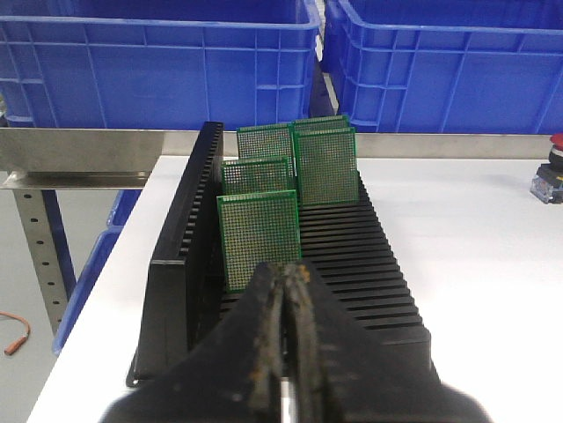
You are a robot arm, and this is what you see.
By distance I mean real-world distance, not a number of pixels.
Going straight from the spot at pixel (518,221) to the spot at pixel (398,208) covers 12.9 centimeters.
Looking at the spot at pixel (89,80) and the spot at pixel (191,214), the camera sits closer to the spot at pixel (191,214).
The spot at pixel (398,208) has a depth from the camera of 50.1 centimeters.
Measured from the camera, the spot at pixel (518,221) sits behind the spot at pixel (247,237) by 15.4 centimeters.
